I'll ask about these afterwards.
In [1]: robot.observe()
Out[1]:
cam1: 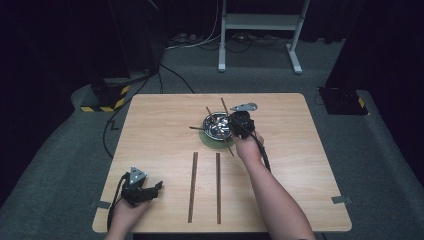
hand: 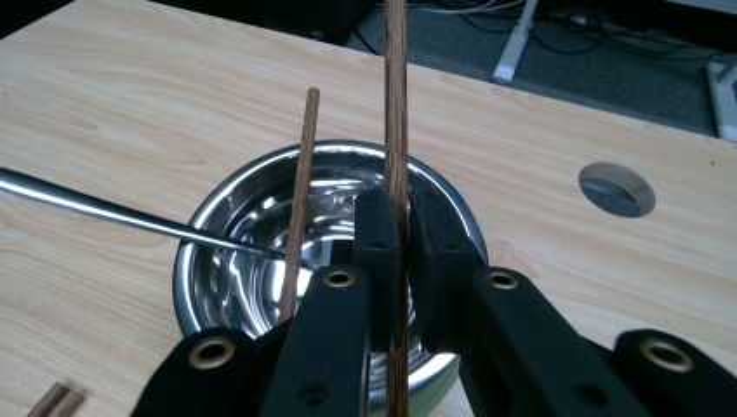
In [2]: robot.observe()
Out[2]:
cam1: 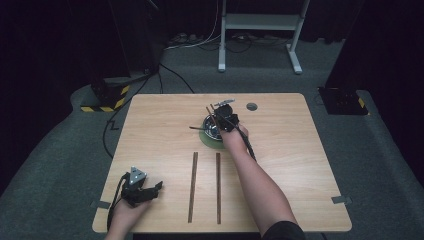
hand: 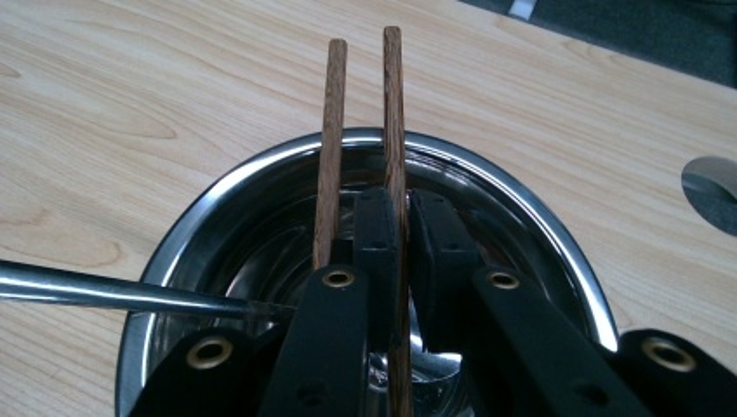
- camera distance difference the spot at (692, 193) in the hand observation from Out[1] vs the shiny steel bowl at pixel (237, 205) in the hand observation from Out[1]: 6.5 centimetres
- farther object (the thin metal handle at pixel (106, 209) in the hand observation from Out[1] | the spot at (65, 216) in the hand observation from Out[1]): the spot at (65, 216) in the hand observation from Out[1]
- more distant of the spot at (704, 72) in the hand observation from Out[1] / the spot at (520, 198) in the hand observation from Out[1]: the spot at (704, 72) in the hand observation from Out[1]
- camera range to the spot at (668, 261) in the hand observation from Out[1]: 22.6 centimetres
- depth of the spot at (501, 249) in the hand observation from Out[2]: 13.4 centimetres
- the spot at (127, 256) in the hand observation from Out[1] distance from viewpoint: 22.4 centimetres
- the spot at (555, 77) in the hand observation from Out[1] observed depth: 141.5 centimetres
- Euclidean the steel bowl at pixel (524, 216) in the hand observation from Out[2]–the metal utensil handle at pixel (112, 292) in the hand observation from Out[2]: 12.4 centimetres
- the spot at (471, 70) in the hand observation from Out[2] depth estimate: 22.7 centimetres
